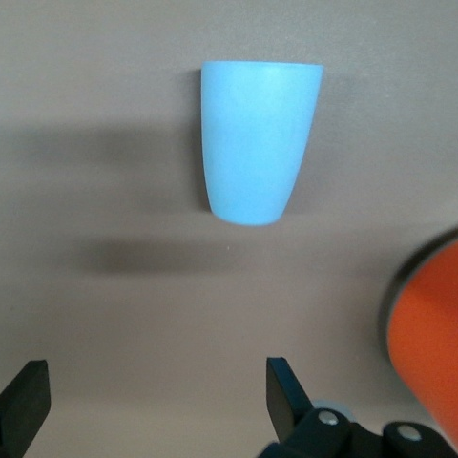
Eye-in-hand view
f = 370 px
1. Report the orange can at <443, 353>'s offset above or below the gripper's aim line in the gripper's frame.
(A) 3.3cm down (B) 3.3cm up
A
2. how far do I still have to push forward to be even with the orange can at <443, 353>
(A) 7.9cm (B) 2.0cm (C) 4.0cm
A
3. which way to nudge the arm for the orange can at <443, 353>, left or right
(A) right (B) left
A
